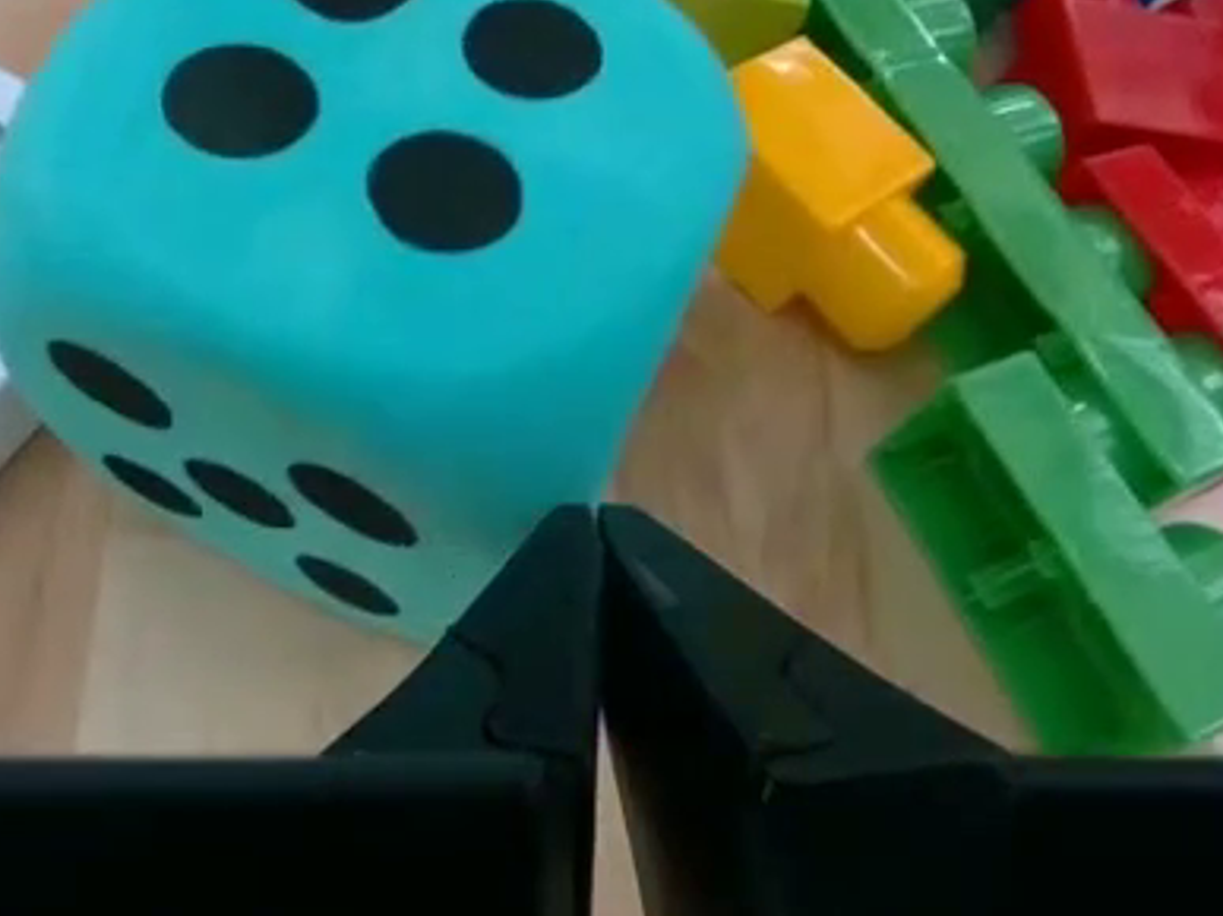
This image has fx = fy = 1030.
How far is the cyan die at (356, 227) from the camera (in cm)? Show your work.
Real span: about 7.7 cm
Edge pixels: (37, 76), (653, 368)
Span in the image = sqrt((653 - 37)^2 + (368 - 76)^2) = 682 px
Distance = focal length * real span / span in the image = 1030 * 7.7 / 682 = 11.6 cm
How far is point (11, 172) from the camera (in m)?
0.11
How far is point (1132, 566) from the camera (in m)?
0.16
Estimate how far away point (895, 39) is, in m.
0.21
